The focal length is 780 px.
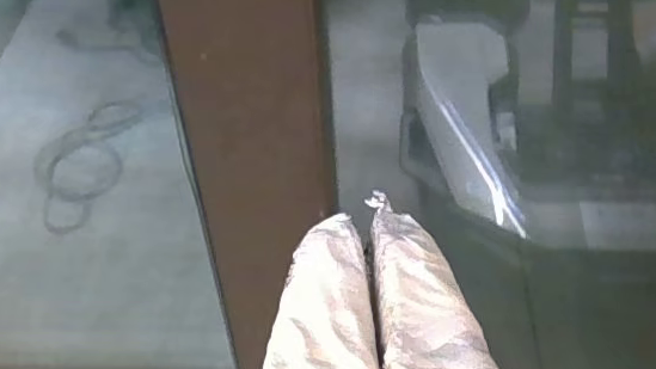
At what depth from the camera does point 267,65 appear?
0.405 metres

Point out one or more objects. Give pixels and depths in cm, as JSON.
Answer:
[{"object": "plain stile", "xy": [233, 80], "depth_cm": 40.8}]

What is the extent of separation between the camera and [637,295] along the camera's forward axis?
2.090 feet

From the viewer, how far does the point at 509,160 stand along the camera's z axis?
1.795ft

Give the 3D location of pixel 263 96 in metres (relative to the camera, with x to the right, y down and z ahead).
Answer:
(-0.034, -0.045, 0.416)

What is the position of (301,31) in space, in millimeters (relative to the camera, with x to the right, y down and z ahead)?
(-13, -74, 395)

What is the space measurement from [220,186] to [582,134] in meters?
0.250

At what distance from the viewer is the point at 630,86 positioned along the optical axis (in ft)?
1.675

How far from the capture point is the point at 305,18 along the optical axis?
39.1cm

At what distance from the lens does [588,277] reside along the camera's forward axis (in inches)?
24.66

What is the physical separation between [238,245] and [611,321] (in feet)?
1.172

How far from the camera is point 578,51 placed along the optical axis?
1.625ft

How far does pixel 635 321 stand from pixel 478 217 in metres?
0.191

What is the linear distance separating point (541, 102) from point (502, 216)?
0.330ft

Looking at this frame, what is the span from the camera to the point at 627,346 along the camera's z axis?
0.686 m
